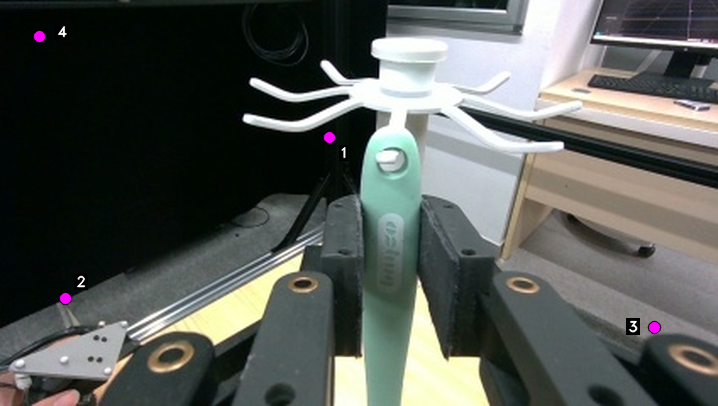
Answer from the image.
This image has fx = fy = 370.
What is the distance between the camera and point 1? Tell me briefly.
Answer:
Seen from the camera, point 1 lies at a depth of 1.60 m.
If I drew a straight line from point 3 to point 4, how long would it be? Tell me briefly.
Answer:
The distance separating point 3 and point 4 is roughly 2.13 m.
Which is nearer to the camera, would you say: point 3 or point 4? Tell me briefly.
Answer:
For point 3 versus point 4, closer to the camera is point 4.
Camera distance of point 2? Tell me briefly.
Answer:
From where the picture was taken, point 2 is about 1.24 m away.
